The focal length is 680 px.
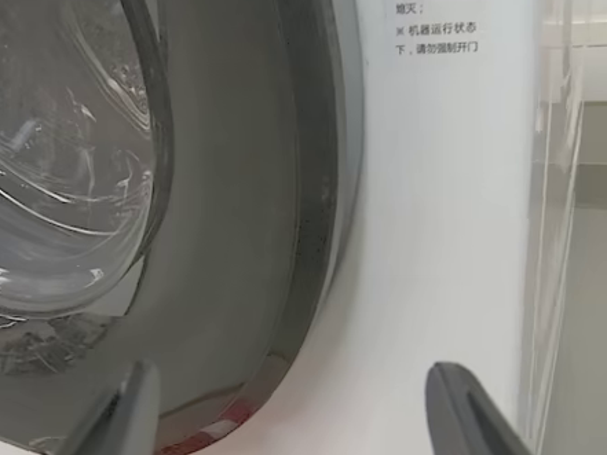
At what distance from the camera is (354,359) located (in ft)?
1.095

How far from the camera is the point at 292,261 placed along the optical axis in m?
0.279

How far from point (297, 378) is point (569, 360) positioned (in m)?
0.510

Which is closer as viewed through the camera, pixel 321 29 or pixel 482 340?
pixel 321 29

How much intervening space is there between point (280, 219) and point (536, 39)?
0.110 metres

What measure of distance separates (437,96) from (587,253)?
0.777m

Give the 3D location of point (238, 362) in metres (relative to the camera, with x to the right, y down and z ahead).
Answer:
(-0.031, 0.065, 0.319)

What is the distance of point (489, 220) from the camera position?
0.275m

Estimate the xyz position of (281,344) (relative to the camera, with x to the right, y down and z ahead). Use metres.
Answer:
(-0.010, 0.053, 0.304)

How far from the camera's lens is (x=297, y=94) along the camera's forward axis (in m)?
0.245

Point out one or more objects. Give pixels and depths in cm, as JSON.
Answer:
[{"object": "washing machine", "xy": [438, 261], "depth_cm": 29.2}]

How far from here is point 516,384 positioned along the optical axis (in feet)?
1.020

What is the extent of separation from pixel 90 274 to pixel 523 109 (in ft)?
0.854

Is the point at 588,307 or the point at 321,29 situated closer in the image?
the point at 321,29

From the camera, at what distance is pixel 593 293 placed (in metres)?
0.870

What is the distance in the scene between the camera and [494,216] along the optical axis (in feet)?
0.897

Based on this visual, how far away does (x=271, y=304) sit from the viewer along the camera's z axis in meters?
0.294

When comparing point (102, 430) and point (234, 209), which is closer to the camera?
point (102, 430)
